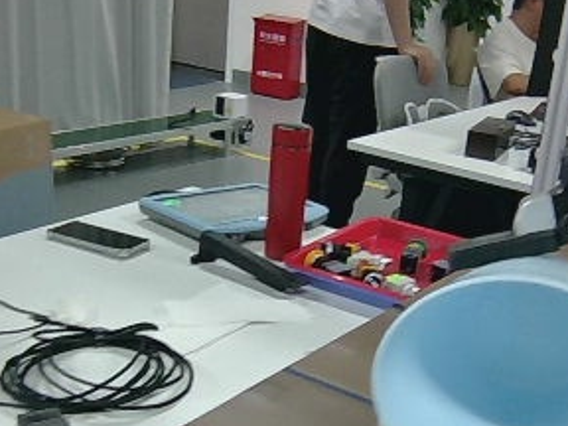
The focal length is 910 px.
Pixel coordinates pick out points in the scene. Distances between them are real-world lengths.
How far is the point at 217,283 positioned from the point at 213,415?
520mm

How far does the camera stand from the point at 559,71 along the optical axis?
4.554 ft

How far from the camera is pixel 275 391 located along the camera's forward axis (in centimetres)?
93.2

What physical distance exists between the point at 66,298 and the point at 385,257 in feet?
1.72

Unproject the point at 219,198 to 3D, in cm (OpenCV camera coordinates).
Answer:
(-11.8, -2.6, 169.0)

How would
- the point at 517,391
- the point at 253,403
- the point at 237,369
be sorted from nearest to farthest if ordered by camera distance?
the point at 517,391 < the point at 253,403 < the point at 237,369

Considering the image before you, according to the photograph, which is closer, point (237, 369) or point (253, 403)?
point (253, 403)

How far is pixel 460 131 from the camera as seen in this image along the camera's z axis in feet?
8.24

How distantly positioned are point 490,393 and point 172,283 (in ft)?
3.54

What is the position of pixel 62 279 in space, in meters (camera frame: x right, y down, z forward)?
(-0.328, 0.098, 1.353)

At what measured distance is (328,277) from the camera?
1.37 m

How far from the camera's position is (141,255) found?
1465 millimetres

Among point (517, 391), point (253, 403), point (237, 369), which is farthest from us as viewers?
point (237, 369)

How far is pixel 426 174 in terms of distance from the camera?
221.9 centimetres

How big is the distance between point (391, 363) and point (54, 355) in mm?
869

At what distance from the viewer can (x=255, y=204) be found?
166.5 centimetres

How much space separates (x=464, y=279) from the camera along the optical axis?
11.93 inches

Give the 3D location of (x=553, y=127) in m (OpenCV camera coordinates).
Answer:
(0.409, -0.129, 1.410)

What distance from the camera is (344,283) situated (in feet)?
4.44

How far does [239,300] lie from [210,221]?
0.26m

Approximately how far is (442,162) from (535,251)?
6.256 ft
